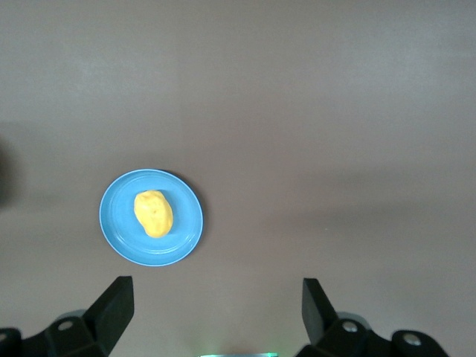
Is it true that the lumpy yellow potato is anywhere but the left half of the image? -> no
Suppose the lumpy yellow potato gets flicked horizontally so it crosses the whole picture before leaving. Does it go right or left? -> right
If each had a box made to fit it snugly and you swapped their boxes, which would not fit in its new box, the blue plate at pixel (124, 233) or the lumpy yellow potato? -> the blue plate
